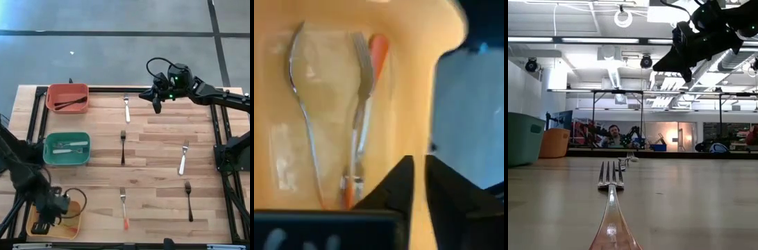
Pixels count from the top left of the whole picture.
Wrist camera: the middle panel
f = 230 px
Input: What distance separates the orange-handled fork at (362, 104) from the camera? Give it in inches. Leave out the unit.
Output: 8.1
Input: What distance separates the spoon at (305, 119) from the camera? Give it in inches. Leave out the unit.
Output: 7.7
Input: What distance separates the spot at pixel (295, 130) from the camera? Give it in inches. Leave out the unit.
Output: 7.7
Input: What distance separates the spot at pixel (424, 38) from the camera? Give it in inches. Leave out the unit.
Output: 7.0
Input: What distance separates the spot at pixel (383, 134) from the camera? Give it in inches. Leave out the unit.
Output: 8.8
